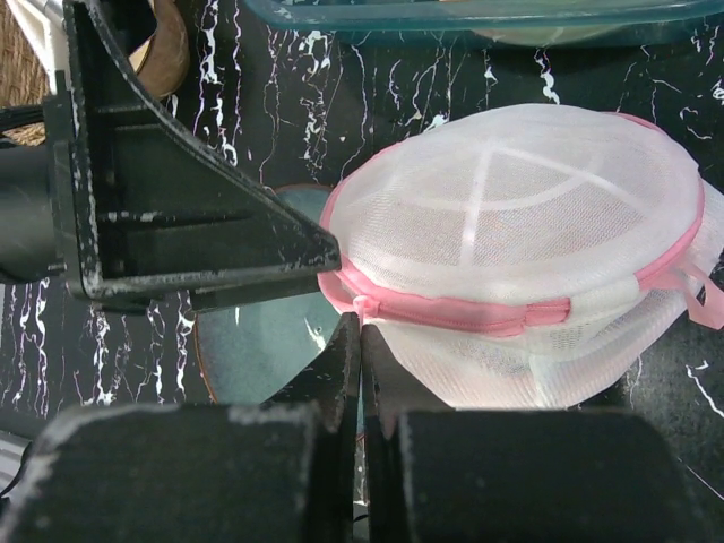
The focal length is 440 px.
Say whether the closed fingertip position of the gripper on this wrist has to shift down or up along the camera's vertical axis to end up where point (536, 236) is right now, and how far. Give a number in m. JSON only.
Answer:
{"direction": "up", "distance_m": 0.033}

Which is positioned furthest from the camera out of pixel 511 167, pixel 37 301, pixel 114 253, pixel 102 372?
pixel 37 301

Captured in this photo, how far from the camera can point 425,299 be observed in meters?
0.15

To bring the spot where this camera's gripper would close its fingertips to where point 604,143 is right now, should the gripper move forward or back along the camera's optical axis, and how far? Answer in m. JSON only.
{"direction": "forward", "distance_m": 0.026}

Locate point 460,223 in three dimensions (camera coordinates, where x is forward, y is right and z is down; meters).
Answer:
(0.161, 0.034, -0.019)

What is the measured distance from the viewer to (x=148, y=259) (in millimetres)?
148

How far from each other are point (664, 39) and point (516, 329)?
22.3cm

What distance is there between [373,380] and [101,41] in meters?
0.15

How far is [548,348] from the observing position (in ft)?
0.52

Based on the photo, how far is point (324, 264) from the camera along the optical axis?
162 millimetres

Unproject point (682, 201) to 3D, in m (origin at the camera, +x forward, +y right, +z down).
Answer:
(0.156, 0.113, -0.027)

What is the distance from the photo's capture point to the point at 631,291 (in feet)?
0.49

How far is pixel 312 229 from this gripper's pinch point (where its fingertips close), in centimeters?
4.3

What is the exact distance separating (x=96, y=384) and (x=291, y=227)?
1.529 feet

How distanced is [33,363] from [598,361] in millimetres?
667

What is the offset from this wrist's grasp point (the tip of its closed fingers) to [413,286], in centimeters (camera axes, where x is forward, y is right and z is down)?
(0.7, 1.8, -1.6)

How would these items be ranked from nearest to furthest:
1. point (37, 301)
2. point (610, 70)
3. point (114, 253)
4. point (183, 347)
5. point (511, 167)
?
point (114, 253) → point (511, 167) → point (610, 70) → point (183, 347) → point (37, 301)

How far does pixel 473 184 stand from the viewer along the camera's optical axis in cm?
17.0

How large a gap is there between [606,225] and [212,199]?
5.43 inches

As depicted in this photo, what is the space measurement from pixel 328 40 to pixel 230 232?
0.962 feet

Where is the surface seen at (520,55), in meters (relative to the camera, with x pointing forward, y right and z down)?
(0.301, 0.106, -0.151)

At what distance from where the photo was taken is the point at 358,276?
164mm

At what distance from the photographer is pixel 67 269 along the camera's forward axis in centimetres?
13.2

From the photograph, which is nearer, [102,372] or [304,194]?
[304,194]

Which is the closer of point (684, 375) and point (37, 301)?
point (684, 375)

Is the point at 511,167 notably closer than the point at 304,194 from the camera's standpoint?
Yes

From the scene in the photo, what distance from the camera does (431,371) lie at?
0.16 metres
